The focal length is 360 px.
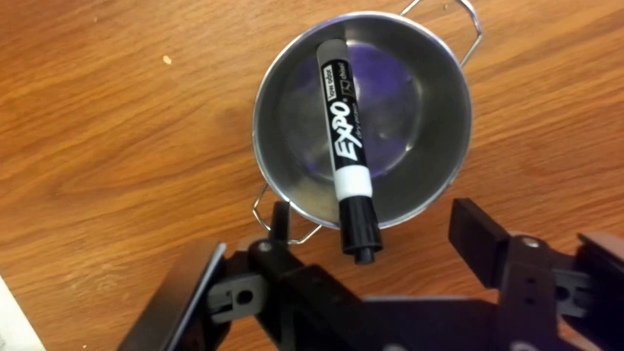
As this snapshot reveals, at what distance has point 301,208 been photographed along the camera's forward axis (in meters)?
0.184

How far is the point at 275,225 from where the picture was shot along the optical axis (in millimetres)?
136

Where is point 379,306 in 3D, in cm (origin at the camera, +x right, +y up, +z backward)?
(1.6, -3.2, -8.8)

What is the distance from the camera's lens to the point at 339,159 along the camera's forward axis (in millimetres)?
173

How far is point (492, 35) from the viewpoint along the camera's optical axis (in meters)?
0.212

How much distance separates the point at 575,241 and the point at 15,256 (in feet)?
1.299

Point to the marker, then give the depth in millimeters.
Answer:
(347,131), 175 millimeters

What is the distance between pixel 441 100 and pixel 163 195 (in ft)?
0.625

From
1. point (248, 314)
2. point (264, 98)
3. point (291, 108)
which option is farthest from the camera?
point (291, 108)

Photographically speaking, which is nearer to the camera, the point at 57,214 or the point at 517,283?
the point at 517,283

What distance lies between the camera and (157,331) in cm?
8.3

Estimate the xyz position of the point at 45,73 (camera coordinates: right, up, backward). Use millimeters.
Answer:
(-174, 68, -234)

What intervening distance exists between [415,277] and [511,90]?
0.138 m

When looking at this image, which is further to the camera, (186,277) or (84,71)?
(84,71)

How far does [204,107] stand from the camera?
233 millimetres

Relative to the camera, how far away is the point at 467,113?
165 mm

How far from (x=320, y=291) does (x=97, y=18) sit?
0.753 feet

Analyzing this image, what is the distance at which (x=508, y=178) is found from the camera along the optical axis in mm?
232

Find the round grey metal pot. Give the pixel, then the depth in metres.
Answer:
(440, 117), 0.194 metres
